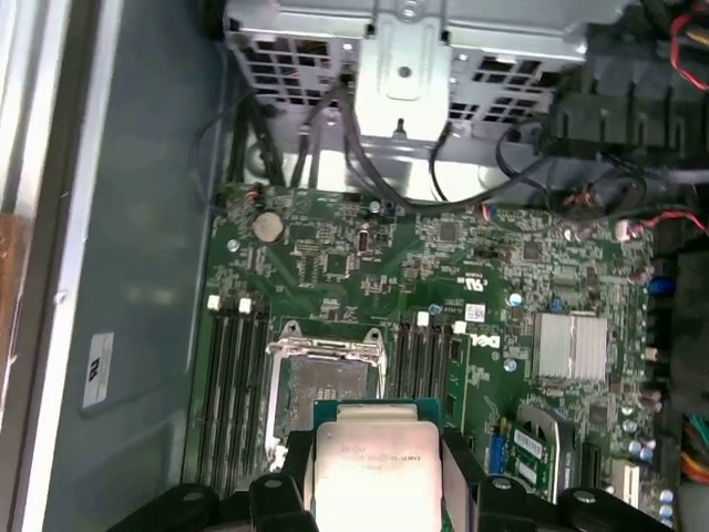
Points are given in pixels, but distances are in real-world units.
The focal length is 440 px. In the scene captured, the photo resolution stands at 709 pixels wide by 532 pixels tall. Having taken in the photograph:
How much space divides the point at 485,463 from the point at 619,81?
24.2cm

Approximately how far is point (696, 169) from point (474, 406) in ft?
0.616

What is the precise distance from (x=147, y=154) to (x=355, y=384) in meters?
0.184

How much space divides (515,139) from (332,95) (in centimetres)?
13.8

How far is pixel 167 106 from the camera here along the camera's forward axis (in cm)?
22.3

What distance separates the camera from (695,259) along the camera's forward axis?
0.853 feet

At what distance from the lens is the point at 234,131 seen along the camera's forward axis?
323 millimetres

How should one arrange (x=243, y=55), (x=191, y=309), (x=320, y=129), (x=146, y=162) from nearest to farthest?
(x=146, y=162)
(x=243, y=55)
(x=191, y=309)
(x=320, y=129)

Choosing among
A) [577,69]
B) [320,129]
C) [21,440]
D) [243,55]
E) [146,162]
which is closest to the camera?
[21,440]

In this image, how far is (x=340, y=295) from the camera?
0.982ft

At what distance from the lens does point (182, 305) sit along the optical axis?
0.271 metres

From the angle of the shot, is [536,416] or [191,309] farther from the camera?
[191,309]

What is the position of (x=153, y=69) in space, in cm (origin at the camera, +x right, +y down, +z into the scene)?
(-9.2, -9.3, 20.1)

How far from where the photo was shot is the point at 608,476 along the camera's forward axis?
286mm

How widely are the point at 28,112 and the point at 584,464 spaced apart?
47.3 cm

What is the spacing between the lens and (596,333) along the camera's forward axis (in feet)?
0.938

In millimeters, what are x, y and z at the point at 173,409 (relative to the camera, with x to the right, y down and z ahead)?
(-112, 87, 274)

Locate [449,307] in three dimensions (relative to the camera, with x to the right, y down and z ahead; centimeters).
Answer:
(6.6, 2.5, 29.8)

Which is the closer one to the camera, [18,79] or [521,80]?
[521,80]

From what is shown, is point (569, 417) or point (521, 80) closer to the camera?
point (521, 80)

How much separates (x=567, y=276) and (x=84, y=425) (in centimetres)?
29.1

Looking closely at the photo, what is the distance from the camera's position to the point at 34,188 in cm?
32.9

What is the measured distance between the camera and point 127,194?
0.631ft
